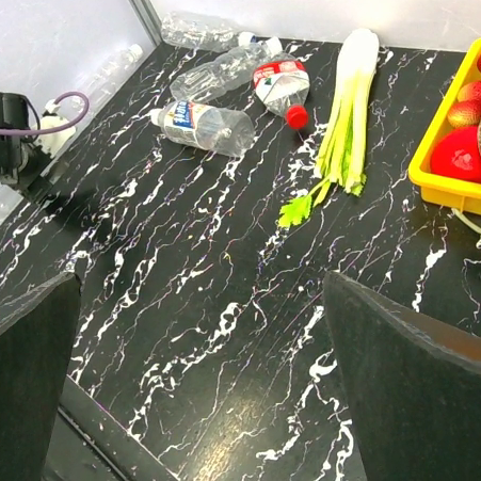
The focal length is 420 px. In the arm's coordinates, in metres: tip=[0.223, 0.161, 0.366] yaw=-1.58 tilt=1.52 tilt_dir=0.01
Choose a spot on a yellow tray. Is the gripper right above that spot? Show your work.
Yellow tray: pixel (470, 197)
Where the gripper would land: (340, 448)
Error right in the image ≈ 0.191 m
Error up in the image ≈ 0.228 m
Image right, in the arm's axes = (cos(yaw), sin(yaw)) = (cos(-1.58), sin(-1.58)) = (-0.009, -1.000)
Image up, in the arm's axes = (-sin(yaw), cos(yaw)) = (1.000, -0.009)
Move = error right × image right + error up × image up = 0.191 × (-0.009, -1.000) + 0.228 × (1.000, -0.009) = (0.226, -0.193) m
New position = tip + move = (0.223, 0.161) + (0.226, -0.193) = (0.449, -0.032) m
Length of the move = √(0.226² + (-0.193)²) = 0.297 m
Lined up (within 0.02 m)? 0.297 ≥ 0.02, so no
